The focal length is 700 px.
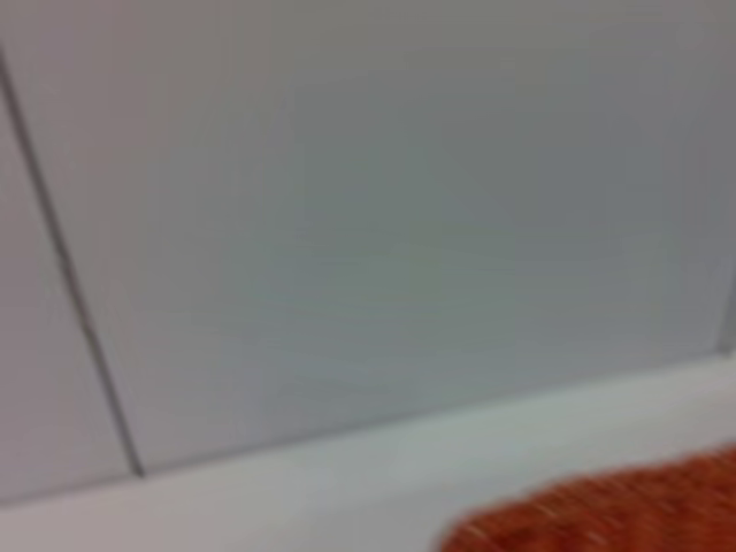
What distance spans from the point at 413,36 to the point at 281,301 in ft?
0.564

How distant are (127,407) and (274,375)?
94mm

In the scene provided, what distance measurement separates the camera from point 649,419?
0.499 metres

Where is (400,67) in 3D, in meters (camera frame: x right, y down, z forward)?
(0.021, -0.110, 0.364)

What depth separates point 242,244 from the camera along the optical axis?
1.307 feet

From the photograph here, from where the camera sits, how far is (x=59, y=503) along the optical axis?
0.473 meters

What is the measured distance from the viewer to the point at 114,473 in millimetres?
478

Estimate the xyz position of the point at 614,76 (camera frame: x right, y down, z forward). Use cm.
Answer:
(14.3, -11.4, 39.8)

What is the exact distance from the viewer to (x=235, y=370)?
0.450 meters

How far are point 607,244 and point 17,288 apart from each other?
357 mm

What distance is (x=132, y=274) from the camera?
39.3 cm

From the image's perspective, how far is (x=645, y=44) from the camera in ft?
1.284

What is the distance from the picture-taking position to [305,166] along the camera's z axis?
38.1 cm

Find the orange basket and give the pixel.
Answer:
(598, 513)

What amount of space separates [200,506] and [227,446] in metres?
0.043
